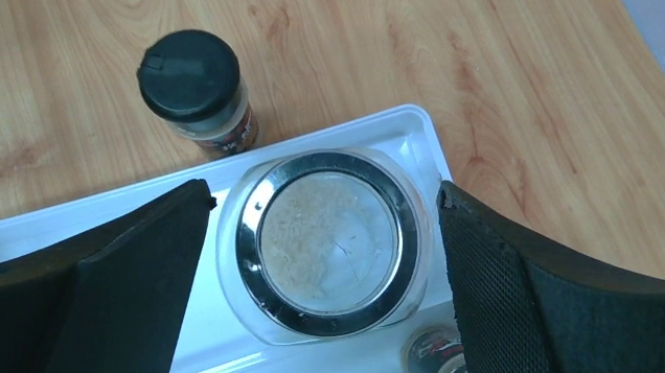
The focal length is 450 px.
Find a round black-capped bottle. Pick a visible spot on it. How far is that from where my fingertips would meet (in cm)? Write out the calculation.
Where the fingertips would meet: pixel (318, 191), depth ≈ 14.9 cm
Round black-capped bottle: pixel (195, 92), depth ≈ 18.1 cm
Forward = object depth - fingertip depth = 18.1 - 14.9 = 3.2 cm
Right of the fingertips ≈ -5.1 cm
Down from the fingertips ≈ -3.5 cm
Total distance = sqrt(forward^2 + right^2 + down^2) = sqrt(3.2^2 + (-5.1)^2 + (-3.5)^2) = 7.0 cm
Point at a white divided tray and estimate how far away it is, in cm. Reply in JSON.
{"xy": [222, 356], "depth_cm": 24.8}
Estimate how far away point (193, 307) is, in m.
0.254
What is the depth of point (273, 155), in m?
0.244
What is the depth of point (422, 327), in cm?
25.4
